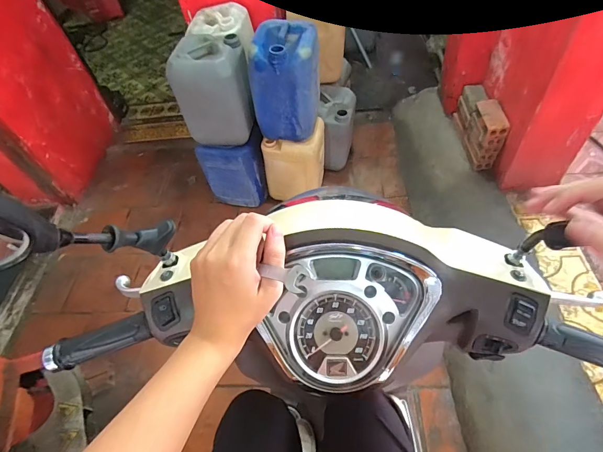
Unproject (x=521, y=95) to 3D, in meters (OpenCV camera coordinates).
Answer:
(0.929, -0.550, 1.477)

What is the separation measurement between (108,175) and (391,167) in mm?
1621

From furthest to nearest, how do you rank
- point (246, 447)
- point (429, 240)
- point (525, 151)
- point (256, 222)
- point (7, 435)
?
1. point (525, 151)
2. point (7, 435)
3. point (246, 447)
4. point (429, 240)
5. point (256, 222)

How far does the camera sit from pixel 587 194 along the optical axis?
10.41 inches

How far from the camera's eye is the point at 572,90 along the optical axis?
51.87 inches

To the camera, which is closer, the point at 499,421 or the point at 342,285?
the point at 342,285

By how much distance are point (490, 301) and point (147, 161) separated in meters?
2.113

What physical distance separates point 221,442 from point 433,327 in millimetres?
343

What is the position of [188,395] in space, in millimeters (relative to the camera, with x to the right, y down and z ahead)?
(-90, 134, 277)

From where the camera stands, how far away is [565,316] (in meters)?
1.314

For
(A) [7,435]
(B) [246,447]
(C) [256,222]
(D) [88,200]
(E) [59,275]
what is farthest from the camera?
(D) [88,200]

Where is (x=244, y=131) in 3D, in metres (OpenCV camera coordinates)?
(-0.240, -0.400, 1.478)

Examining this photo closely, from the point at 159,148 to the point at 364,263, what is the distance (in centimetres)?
212.7

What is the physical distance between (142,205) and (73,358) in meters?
1.629

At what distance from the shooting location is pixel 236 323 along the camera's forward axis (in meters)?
0.313

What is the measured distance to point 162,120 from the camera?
2381 millimetres

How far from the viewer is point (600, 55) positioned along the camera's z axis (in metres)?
1.220

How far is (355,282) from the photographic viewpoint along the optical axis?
362 mm

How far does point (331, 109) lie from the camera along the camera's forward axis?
169.7cm

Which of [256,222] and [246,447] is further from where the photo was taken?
[246,447]

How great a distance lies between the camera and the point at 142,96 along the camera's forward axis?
2515mm

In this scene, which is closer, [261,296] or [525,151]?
[261,296]
